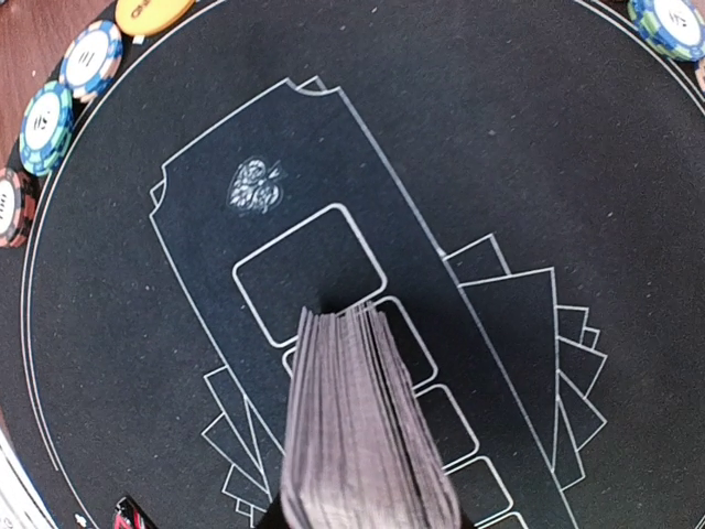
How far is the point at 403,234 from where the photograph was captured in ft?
0.400

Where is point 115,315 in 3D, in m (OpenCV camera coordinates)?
(-0.101, 0.023, 0.133)

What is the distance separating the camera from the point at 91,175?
13.2 centimetres

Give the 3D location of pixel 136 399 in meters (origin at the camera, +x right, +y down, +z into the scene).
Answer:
(-0.095, 0.059, 0.133)

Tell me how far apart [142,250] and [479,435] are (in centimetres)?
14.6

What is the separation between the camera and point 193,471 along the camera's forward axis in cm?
13.2

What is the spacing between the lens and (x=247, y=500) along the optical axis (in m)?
0.131

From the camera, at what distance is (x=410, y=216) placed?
121 millimetres

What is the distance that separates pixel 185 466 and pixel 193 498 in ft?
0.059

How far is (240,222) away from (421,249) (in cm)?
6.3

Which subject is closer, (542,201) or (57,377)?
(542,201)

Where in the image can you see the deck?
(365, 432)

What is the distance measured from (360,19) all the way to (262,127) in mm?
56

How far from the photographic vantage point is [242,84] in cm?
12.5

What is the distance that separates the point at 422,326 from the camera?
0.401 ft

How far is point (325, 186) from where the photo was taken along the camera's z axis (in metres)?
0.124
